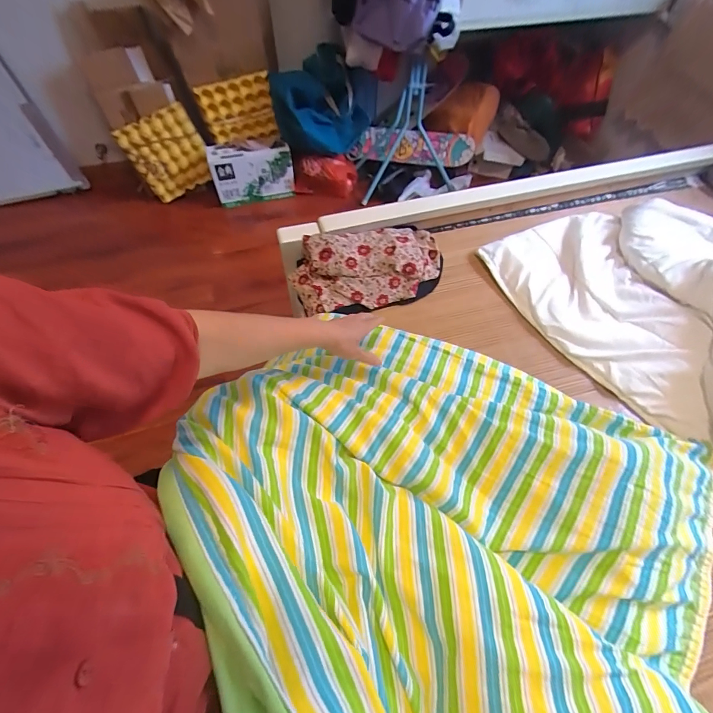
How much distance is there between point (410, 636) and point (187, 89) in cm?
179.3

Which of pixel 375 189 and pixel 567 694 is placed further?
pixel 375 189

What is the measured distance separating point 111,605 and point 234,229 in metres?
1.562

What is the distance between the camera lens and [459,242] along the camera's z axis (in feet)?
3.030

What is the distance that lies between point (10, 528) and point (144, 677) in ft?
0.430

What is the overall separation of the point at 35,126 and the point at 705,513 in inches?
91.53

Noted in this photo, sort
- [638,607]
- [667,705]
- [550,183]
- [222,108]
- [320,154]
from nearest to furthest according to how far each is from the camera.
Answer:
1. [667,705]
2. [638,607]
3. [550,183]
4. [222,108]
5. [320,154]

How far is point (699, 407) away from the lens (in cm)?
65.2

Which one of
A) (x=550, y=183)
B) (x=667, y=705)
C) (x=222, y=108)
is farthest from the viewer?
(x=222, y=108)

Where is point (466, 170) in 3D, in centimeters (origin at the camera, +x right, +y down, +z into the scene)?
(50.6, -85.4, 163.7)

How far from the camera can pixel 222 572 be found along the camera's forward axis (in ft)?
1.258

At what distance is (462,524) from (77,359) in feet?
1.695

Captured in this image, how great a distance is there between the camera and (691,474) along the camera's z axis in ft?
1.935

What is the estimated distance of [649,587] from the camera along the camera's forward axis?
498 mm

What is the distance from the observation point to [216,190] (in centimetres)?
151.8

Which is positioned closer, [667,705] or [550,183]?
[667,705]

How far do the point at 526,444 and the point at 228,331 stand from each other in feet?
1.583

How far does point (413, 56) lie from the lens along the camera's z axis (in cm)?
127.4

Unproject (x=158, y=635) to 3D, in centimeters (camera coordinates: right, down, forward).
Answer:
(-14.2, 20.0, 25.5)

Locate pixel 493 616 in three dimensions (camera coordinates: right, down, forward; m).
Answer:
(0.169, 0.321, 0.439)

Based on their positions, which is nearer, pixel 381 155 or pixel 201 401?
pixel 201 401

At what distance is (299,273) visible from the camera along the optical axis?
31.93 inches

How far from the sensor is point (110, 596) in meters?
0.241
